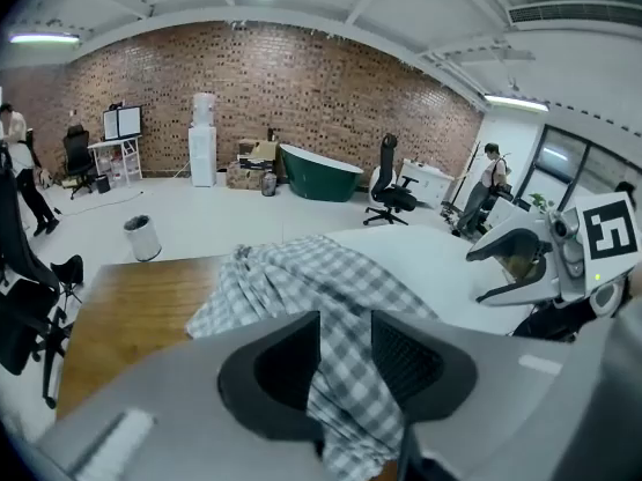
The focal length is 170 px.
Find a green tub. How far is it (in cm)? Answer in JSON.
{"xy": [317, 169], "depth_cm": 231.0}
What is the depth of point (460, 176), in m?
4.027
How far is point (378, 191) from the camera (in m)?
2.290
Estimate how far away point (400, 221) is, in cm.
249.1
